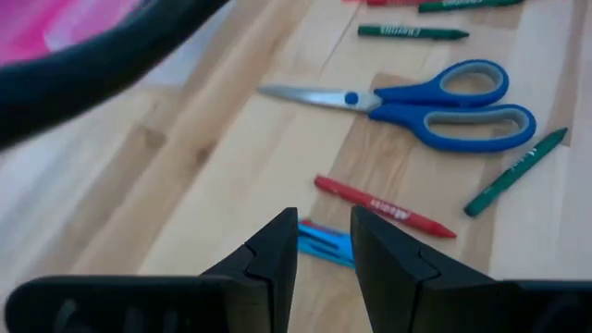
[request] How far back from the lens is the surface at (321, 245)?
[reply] 18cm
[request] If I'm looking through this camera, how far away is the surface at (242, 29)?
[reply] 29cm
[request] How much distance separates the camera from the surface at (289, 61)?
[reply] 26cm
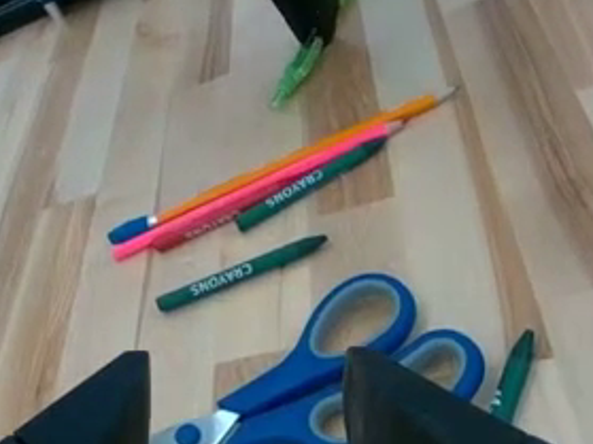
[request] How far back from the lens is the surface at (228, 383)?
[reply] 30cm
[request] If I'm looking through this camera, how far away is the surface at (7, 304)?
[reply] 38cm
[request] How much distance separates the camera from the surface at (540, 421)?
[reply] 24cm
